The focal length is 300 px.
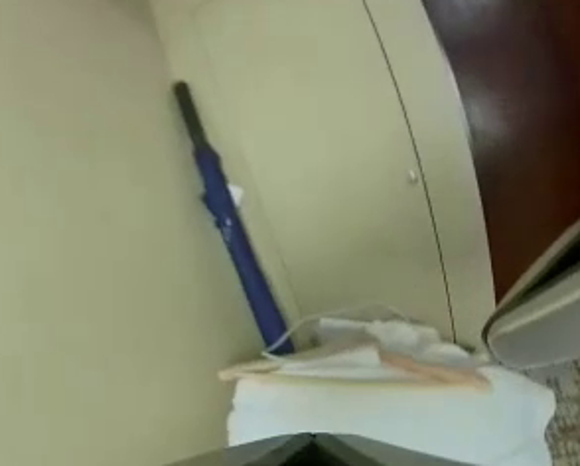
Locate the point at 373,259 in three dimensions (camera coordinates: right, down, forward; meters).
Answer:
(0.184, 0.056, 0.636)

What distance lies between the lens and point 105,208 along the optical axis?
0.47 metres

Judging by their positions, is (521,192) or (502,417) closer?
(502,417)

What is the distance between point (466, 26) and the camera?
464 mm

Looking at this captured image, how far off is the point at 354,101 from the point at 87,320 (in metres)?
0.61

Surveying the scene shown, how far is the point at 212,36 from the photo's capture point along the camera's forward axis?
64.9 centimetres

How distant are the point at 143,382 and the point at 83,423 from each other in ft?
0.39

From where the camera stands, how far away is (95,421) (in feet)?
1.13

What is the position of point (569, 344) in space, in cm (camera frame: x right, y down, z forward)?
(11.7, 4.2, 8.9)

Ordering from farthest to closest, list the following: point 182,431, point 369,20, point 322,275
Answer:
1. point 322,275
2. point 369,20
3. point 182,431

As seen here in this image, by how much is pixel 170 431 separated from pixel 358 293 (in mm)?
487

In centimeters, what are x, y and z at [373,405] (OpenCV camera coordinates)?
(11.4, 23.4, 35.2)

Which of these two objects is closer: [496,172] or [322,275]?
[496,172]

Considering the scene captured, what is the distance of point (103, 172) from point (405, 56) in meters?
0.58

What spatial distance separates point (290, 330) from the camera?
684 mm

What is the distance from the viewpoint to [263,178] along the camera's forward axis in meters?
0.69

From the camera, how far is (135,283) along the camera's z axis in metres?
0.48

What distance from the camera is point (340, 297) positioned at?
0.69 meters

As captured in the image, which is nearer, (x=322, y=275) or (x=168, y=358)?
(x=168, y=358)

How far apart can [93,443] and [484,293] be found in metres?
0.77

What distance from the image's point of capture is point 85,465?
30.3 centimetres

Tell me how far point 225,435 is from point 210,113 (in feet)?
2.38

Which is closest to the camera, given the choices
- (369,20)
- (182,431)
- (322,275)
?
(182,431)
